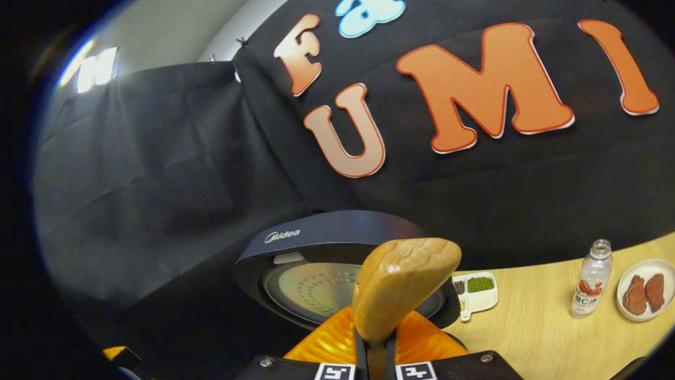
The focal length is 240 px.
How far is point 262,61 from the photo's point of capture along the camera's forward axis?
0.804 m

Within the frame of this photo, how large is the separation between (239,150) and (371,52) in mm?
645

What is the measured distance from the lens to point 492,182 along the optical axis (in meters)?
0.437

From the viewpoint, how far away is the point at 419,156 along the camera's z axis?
0.531 metres

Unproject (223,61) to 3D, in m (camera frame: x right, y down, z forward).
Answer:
(-0.624, -0.750, 0.915)

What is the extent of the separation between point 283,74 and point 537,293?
1060 millimetres

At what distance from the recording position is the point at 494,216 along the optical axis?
1.497ft

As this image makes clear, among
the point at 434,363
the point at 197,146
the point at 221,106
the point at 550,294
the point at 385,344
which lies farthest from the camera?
the point at 221,106

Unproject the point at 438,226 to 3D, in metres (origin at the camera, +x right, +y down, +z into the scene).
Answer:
(0.269, 0.110, 0.571)

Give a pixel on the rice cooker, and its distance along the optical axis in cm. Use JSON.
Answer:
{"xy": [320, 242], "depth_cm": 13.4}

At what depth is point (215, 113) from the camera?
2.726ft

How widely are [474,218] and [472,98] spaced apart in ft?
1.080

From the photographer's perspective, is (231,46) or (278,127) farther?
(231,46)

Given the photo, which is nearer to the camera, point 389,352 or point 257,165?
point 389,352

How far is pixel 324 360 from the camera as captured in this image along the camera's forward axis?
0.240 ft

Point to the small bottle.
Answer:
(590, 279)

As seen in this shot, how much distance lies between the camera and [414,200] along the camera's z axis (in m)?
0.590

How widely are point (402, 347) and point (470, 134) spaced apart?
0.489 metres

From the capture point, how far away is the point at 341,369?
6.1 cm
